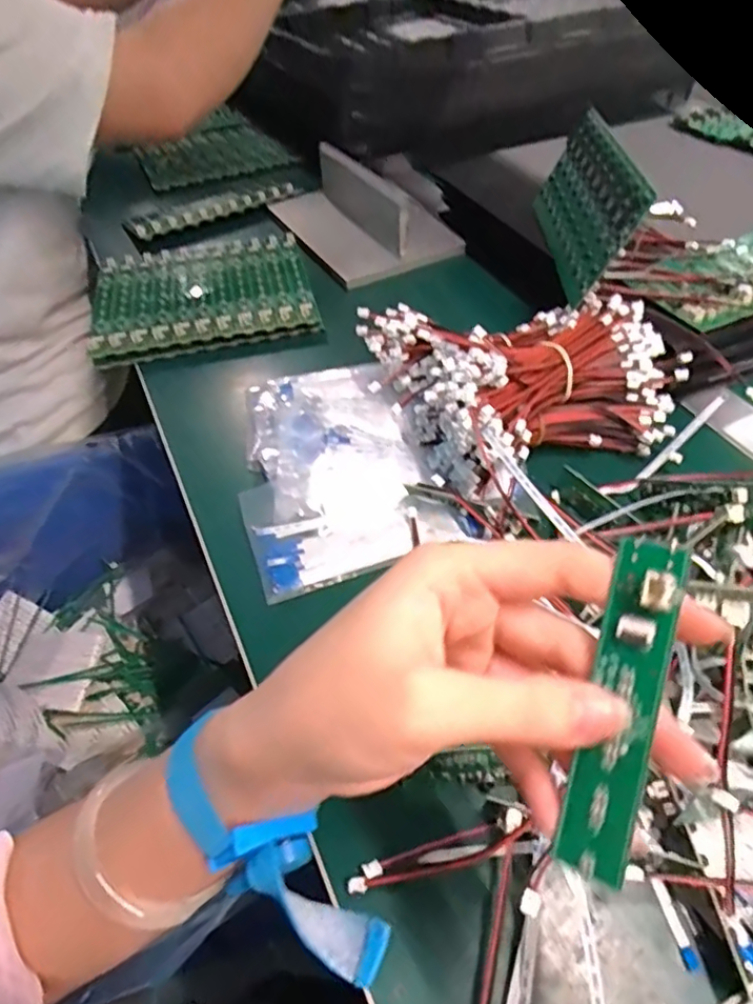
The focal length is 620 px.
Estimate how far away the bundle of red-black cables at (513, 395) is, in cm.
42.0
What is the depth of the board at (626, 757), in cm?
15.6
